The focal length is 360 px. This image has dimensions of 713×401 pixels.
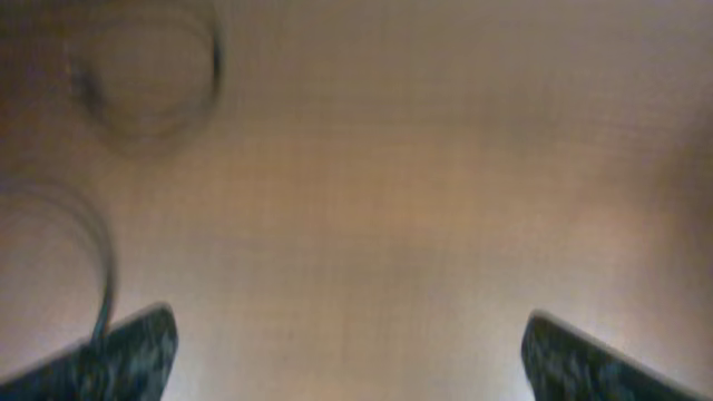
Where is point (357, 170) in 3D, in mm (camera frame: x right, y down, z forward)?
(-1, -28, 330)

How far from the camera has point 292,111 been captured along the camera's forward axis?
0.342 meters

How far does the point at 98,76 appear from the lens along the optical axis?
34.5 cm

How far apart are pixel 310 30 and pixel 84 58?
22.2cm

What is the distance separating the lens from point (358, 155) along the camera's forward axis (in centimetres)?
33.4

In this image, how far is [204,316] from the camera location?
0.296 m

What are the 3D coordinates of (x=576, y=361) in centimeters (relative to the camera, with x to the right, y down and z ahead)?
(4.6, 3.4, 7.5)

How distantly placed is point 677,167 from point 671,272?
0.334 feet

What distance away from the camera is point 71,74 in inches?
13.56

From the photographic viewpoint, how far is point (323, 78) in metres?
0.352

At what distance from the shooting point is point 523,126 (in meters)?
0.346

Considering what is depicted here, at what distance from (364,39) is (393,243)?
0.678 feet

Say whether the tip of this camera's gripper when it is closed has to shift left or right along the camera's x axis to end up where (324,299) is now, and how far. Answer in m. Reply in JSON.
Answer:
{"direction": "left", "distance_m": 0.027}

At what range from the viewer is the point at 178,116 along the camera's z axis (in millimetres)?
338

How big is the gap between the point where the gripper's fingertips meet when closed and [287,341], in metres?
0.222

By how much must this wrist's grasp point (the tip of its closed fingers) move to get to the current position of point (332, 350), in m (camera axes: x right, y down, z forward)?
(-0.020, 0.088, 0.198)

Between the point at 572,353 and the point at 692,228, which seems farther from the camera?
the point at 692,228

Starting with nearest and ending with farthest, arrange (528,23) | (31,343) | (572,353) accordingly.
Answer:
(572,353) < (31,343) < (528,23)

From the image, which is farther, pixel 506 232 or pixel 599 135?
pixel 599 135

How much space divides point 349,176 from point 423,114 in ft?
0.311

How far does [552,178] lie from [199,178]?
0.322 meters

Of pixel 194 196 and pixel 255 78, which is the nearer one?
pixel 194 196

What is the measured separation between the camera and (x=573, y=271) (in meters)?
0.314

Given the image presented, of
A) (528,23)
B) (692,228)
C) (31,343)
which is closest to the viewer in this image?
(31,343)

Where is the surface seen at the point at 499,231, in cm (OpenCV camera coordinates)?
(12.6, 2.7, 32.1)

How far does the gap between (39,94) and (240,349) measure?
1.003 feet

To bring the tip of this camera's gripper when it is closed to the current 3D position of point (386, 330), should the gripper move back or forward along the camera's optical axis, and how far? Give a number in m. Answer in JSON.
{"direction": "forward", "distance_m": 0.203}
